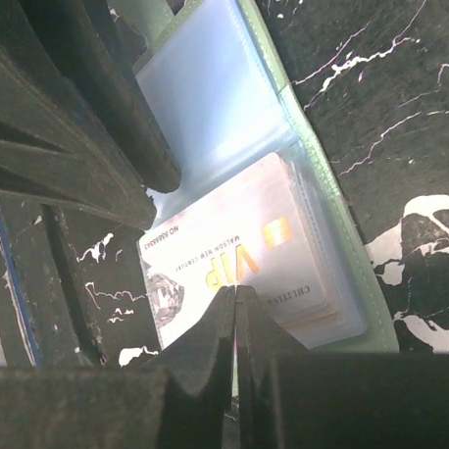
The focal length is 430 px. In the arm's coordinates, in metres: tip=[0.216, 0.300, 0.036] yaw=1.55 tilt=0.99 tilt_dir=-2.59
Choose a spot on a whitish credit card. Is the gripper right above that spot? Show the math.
Whitish credit card: pixel (233, 240)
Spot straight below the gripper: (277, 282)
Gap right in the picture ≈ -0.009 m
Gap up in the picture ≈ 0.018 m
Picture right, in the arm's axes = (cos(yaw), sin(yaw)) = (cos(1.55), sin(1.55)) = (0.021, 1.000)
Picture up, in the arm's axes = (-sin(yaw), cos(yaw)) = (-1.000, 0.021)
Move = gap right × picture right + gap up × picture up = -0.009 × (0.021, 1.000) + 0.018 × (-1.000, 0.021) = (-0.018, -0.009) m
Goal = tip + move = (0.216, 0.300) + (-0.018, -0.009) = (0.198, 0.291) m
Distance to move = √((-0.018)² + (-0.009)²) = 0.02012 m
Lined up (within 0.02 m)? 0.02012 ≥ 0.02, so no
